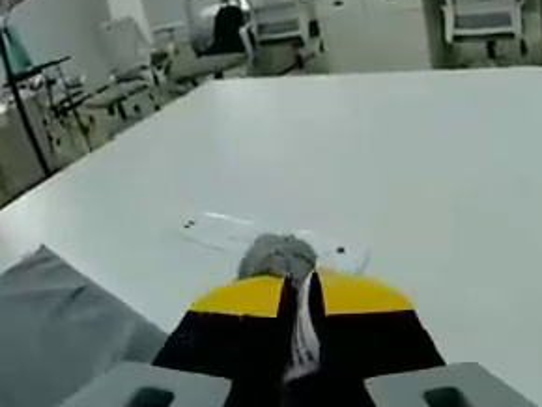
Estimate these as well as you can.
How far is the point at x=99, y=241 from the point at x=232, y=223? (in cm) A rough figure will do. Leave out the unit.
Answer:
22
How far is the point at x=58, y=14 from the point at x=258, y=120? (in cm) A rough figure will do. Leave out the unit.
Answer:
467
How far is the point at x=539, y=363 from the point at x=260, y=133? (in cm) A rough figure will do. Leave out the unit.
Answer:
63
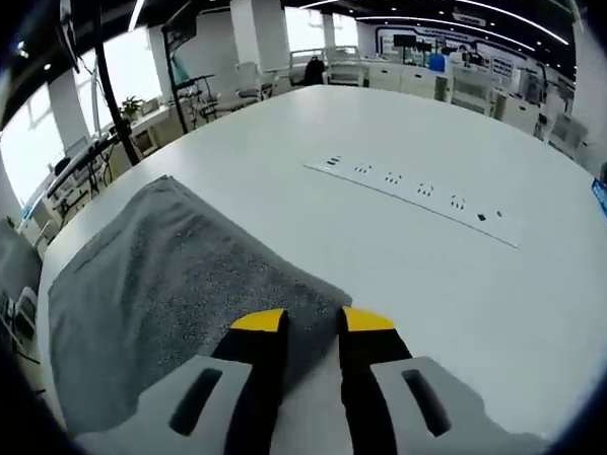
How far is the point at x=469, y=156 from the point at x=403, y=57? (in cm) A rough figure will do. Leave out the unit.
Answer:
562
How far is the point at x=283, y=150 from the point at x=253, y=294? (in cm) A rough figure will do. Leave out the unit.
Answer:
25
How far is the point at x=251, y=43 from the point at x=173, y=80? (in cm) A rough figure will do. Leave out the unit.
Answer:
283
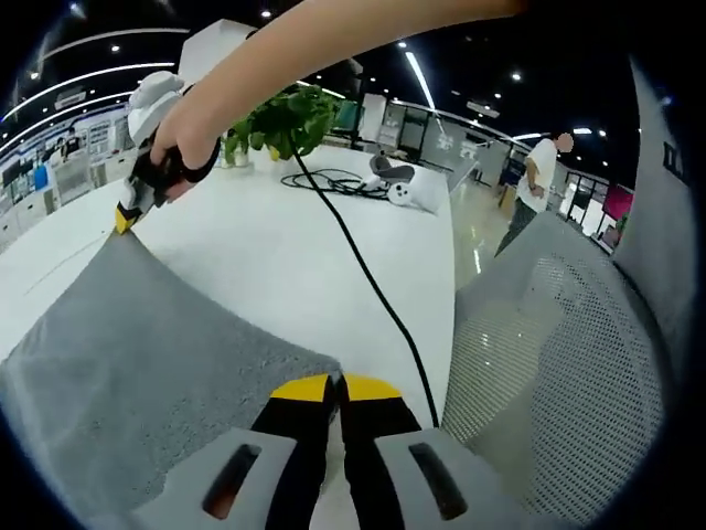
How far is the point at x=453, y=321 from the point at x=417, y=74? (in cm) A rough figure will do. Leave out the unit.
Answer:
583
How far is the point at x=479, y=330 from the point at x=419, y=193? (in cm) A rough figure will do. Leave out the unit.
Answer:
45
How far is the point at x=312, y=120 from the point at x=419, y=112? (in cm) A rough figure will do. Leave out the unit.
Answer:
636
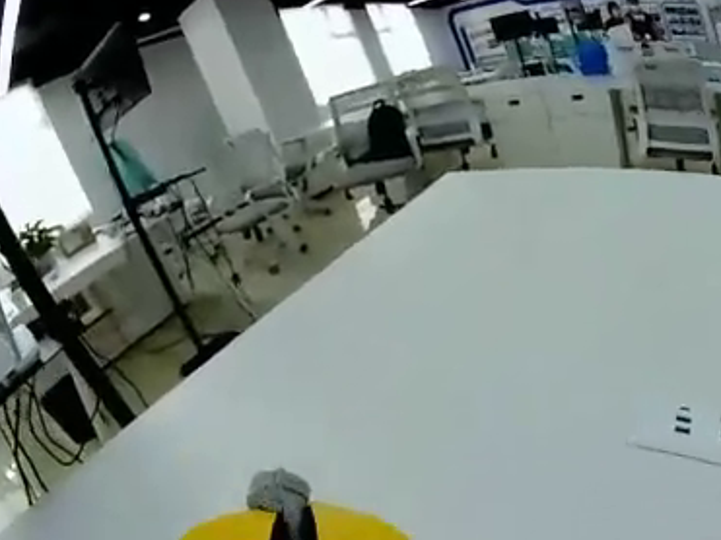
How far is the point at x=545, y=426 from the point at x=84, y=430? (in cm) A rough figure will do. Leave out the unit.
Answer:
218
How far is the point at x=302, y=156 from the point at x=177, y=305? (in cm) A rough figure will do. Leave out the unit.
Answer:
222
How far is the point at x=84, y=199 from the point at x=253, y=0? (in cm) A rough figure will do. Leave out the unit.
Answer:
285
